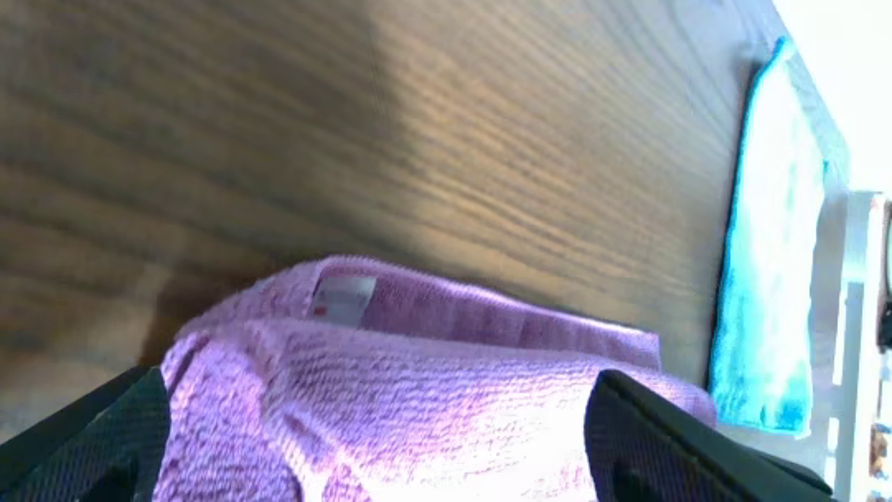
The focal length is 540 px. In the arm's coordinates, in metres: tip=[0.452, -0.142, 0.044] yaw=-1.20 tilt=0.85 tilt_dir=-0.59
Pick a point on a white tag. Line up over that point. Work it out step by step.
White tag: pixel (343, 294)
Spot straight below the gripper: (303, 369)
Error right in the image ≈ 0.033 m
Error up in the image ≈ 0.008 m
Image right, in the arm's axes = (cos(yaw), sin(yaw)) = (cos(-1.20), sin(-1.20)) = (0.362, -0.932)
Image up, in the arm's axes = (-sin(yaw), cos(yaw)) = (0.932, 0.362)
Move = error right * image right + error up * image up = 0.033 * (0.362, -0.932) + 0.008 * (0.932, 0.362) = (0.019, -0.028) m
New position = tip + move = (0.452, -0.142) + (0.019, -0.028) = (0.471, -0.170) m
Length of the move = sqrt(0.019^2 + (-0.028)^2) = 0.034 m
Already lined up (within 0.02 m)? 0.034 >= 0.02, so no
